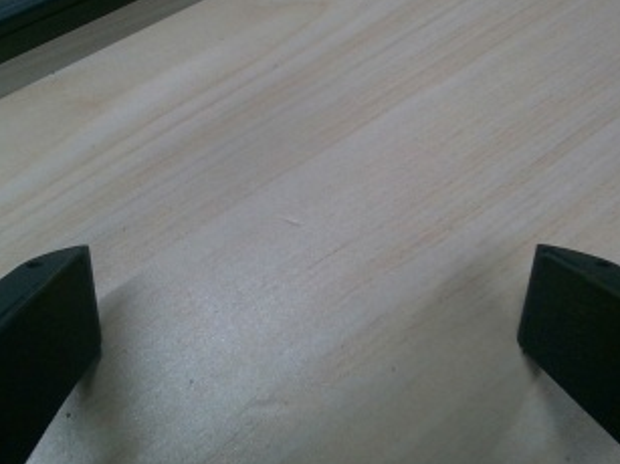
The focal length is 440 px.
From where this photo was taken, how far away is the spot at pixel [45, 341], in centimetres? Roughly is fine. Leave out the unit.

7

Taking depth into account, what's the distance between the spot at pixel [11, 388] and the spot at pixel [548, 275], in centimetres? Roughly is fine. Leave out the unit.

10

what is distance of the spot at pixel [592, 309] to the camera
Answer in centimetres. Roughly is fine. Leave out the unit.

8

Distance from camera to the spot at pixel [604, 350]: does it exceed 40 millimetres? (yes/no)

Yes.

